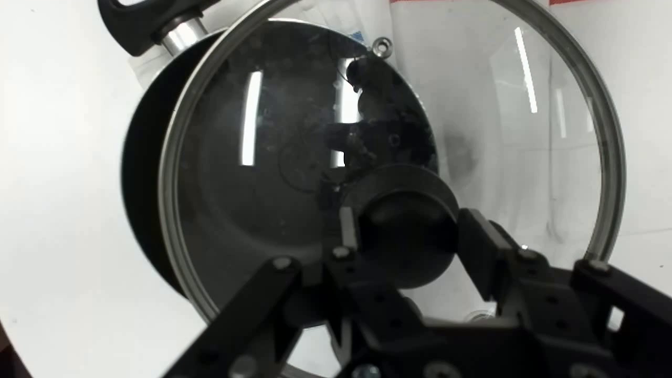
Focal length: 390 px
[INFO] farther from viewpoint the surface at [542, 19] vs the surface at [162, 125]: the surface at [162, 125]
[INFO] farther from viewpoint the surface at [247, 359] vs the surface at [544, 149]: the surface at [544, 149]
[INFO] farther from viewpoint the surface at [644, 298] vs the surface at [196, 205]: the surface at [196, 205]
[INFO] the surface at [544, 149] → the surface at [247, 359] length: 392 millimetres
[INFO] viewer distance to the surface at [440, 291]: 424 millimetres
